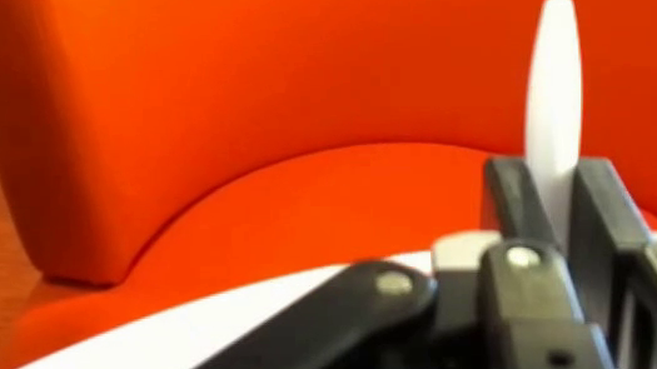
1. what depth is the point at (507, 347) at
10.1 cm
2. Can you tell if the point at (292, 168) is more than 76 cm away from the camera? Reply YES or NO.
YES
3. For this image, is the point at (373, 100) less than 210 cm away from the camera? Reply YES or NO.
YES
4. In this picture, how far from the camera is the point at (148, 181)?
86.9 cm
